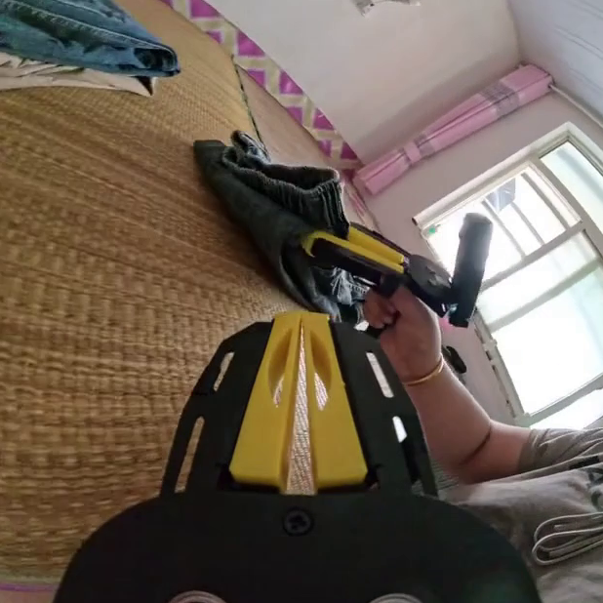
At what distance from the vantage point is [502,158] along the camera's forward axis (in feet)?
7.37

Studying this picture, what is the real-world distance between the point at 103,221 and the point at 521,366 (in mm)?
3000

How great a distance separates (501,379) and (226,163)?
2743mm

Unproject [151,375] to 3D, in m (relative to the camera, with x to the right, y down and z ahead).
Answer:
(-0.143, 0.069, 0.234)

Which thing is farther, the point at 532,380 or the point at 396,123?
the point at 396,123

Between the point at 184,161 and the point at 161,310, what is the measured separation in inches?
13.20

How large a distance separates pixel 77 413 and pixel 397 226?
3.10 meters

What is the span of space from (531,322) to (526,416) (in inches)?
34.79

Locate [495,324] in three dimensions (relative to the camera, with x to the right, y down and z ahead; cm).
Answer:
(187.9, 21.2, 228.1)

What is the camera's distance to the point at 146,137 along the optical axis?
1.304 ft

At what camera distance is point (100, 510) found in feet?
0.43

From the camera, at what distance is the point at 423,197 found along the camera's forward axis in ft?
8.97

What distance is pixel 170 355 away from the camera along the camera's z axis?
26.3 cm

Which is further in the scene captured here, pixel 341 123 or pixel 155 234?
pixel 341 123

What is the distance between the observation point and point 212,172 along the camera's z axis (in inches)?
17.98

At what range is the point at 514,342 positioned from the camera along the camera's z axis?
7.033 feet

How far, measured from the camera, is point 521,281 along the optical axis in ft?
7.14

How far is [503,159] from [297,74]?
2.29 meters

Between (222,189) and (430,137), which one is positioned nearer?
(222,189)

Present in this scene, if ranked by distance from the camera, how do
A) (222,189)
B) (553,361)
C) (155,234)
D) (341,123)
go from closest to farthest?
(155,234) → (222,189) → (553,361) → (341,123)

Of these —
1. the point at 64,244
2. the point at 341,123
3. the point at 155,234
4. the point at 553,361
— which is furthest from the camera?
the point at 341,123

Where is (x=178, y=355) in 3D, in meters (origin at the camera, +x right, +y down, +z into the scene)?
(-0.130, 0.056, 0.270)

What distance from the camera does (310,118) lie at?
8.300 feet
